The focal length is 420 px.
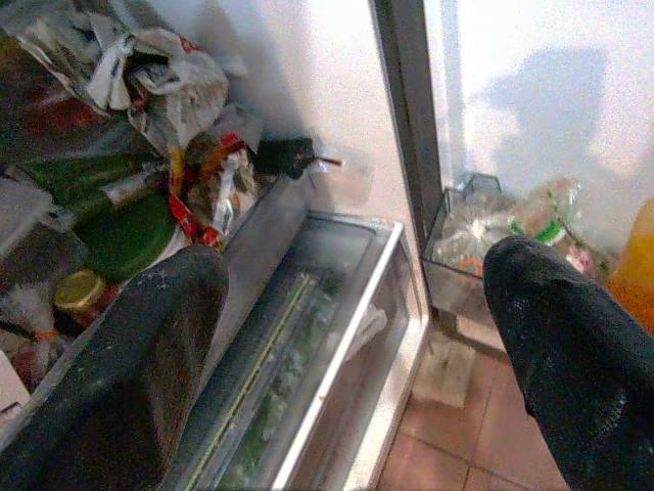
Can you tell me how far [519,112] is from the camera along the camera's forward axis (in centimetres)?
33.6

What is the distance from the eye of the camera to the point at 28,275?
0.331m

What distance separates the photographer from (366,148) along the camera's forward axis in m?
0.449

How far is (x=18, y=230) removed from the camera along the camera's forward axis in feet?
1.085

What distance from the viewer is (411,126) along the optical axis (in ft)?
1.306

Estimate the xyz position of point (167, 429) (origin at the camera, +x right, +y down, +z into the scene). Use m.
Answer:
(-0.026, 0.030, 0.068)

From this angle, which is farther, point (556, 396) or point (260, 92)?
point (260, 92)

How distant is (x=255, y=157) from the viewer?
457mm

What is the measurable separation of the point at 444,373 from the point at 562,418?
730mm

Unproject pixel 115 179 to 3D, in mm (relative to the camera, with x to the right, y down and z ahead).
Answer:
(-202, -61, 396)

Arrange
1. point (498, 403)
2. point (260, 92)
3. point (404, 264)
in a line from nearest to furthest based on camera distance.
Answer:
point (260, 92), point (404, 264), point (498, 403)

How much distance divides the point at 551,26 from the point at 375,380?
1.699 ft

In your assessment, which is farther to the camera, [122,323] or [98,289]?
[98,289]

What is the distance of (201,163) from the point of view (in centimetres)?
43.2

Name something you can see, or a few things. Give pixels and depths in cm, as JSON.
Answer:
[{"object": "crisper drawer", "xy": [308, 358], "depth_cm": 48.2}]

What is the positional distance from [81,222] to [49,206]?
26 mm

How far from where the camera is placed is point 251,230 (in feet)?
1.559

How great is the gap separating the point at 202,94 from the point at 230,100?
0.261 ft
